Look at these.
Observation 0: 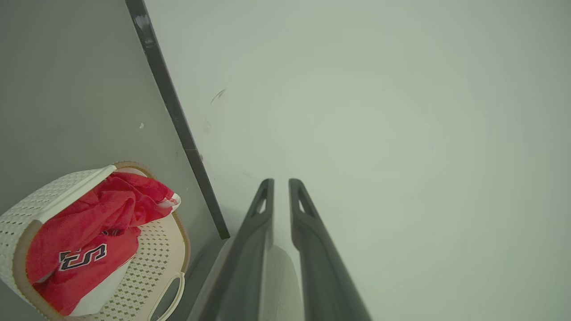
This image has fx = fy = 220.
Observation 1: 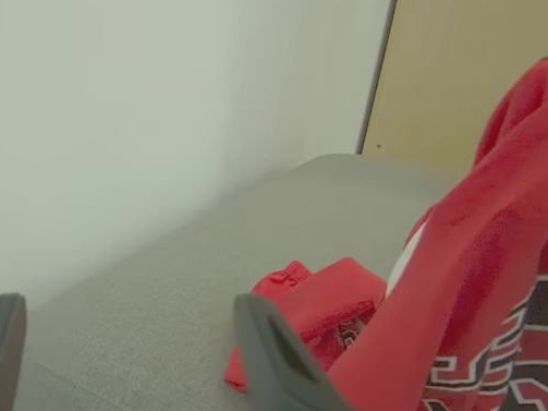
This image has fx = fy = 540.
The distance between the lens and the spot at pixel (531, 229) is 0.20 meters.
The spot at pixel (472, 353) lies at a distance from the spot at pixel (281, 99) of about 1.06 meters.
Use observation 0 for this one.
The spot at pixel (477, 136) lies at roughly 0.50 meters from the camera.
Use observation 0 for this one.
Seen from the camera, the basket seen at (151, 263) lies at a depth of 0.47 meters.
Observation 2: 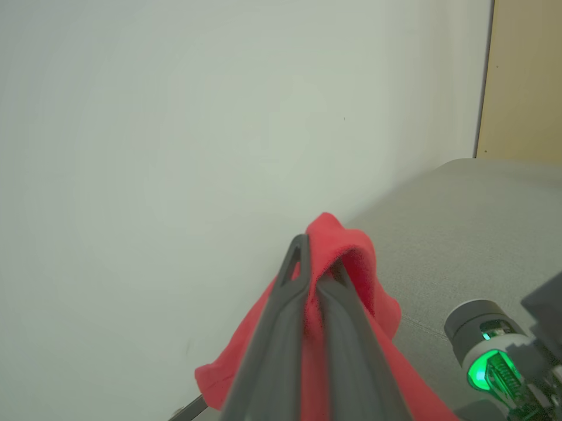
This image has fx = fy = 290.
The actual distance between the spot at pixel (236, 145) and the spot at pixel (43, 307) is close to 0.40 meters.
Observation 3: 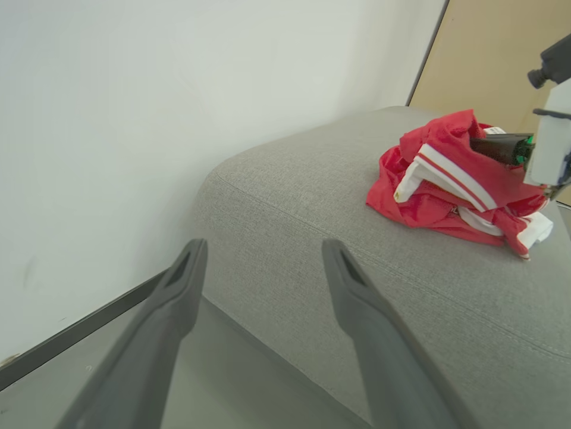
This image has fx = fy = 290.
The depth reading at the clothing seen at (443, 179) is 0.28 meters.
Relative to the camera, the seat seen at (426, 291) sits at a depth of 0.30 meters.
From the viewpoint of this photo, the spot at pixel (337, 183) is 0.40 meters away.
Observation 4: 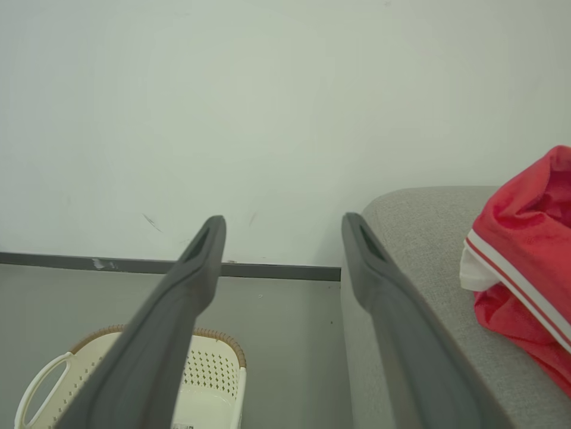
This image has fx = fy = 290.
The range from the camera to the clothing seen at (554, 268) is 0.17 meters.
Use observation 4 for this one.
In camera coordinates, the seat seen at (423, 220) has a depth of 0.38 meters.
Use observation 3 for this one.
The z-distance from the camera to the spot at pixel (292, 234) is 0.36 meters.
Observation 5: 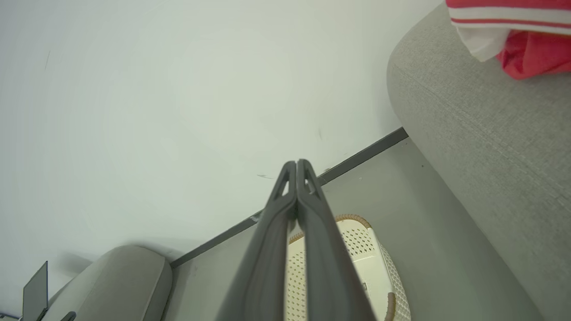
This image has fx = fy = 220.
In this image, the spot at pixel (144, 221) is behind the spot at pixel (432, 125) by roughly 0.68 meters.
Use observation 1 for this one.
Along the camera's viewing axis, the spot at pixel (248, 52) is 1.04 meters out.
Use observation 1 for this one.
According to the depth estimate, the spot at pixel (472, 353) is 0.23 meters from the camera.
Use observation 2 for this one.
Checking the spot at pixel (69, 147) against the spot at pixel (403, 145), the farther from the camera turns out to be the spot at pixel (403, 145).
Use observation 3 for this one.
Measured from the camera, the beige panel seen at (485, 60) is 1.53 meters away.
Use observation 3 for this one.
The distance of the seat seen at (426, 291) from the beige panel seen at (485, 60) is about 1.77 meters.
